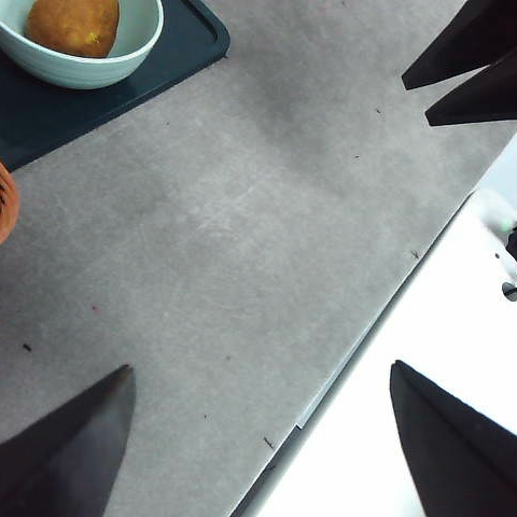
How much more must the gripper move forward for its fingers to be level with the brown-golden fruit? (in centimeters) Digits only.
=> 25.8
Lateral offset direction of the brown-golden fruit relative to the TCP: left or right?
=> left
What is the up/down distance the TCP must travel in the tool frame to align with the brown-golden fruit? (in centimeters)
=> up: 10.3
